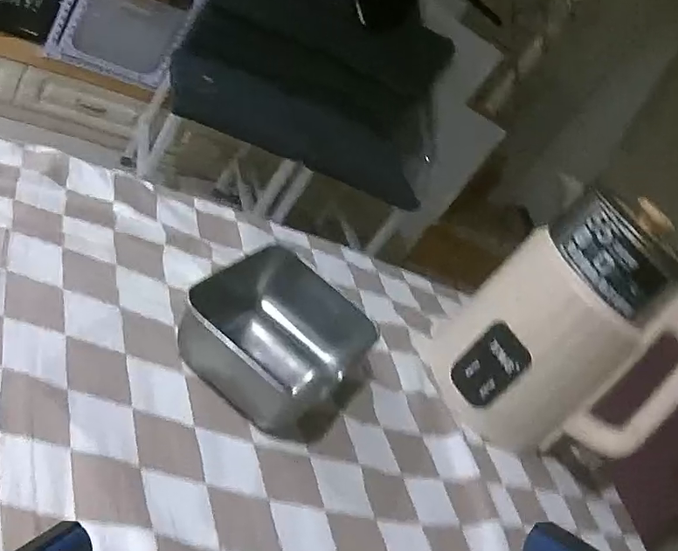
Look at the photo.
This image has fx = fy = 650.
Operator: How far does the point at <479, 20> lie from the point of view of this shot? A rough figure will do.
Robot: ~7 feet
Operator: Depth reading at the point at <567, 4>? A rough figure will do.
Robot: ~7 feet
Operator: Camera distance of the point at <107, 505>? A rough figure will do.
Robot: ~1 foot
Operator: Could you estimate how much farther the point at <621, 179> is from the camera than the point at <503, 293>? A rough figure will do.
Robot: ~7 feet
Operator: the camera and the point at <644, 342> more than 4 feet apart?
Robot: no
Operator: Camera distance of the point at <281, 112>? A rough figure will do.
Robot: ~6 feet
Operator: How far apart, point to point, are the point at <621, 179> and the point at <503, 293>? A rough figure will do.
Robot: ~8 feet
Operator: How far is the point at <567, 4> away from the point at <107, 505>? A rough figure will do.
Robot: ~7 feet
